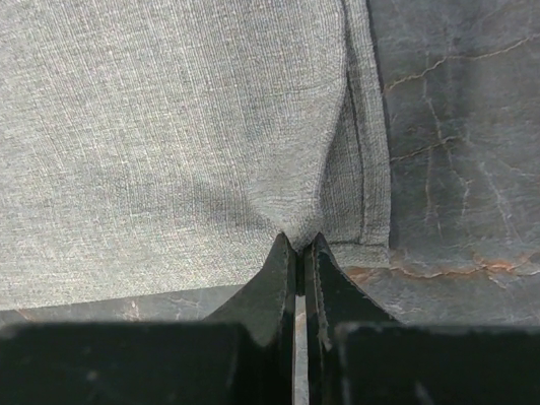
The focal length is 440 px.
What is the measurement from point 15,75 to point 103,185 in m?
0.050

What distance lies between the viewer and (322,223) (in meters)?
0.153

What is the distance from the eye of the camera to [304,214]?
0.492ft

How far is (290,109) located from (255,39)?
24mm

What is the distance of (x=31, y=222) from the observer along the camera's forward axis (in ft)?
0.635

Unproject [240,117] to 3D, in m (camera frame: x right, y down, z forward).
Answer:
(-0.010, -0.029, 0.149)

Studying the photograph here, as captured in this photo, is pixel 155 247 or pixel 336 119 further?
pixel 155 247

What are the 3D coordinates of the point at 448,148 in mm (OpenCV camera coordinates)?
(56, -17, 134)

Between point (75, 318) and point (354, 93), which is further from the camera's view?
point (75, 318)

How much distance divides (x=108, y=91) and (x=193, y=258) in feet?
0.229

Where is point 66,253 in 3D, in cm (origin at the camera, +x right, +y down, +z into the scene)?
(-8.6, 2.2, 19.5)

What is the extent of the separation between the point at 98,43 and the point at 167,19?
27 mm

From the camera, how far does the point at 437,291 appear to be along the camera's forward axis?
0.509 ft

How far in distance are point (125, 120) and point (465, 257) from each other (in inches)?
5.09

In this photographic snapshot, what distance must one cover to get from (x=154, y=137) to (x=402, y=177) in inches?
3.47

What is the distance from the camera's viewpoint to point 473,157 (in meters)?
0.133

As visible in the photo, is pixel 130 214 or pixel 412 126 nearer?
pixel 412 126

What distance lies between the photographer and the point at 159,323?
0.036 m

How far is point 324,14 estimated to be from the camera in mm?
128

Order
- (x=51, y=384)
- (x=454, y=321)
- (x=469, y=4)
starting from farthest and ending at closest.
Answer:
(x=454, y=321) > (x=469, y=4) > (x=51, y=384)

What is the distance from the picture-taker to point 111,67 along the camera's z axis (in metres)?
0.154

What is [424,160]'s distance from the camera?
0.451ft

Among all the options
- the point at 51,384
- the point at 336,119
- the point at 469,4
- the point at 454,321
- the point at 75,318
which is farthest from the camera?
the point at 75,318
